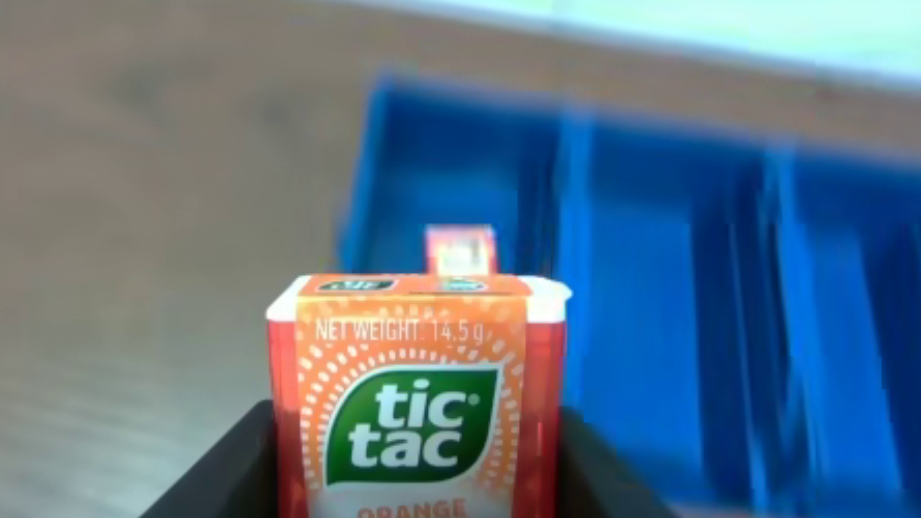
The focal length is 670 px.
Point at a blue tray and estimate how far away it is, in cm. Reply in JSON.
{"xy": [801, 371], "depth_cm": 27.2}
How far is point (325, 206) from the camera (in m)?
0.380
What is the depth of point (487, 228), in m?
0.373
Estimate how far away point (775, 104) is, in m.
0.436
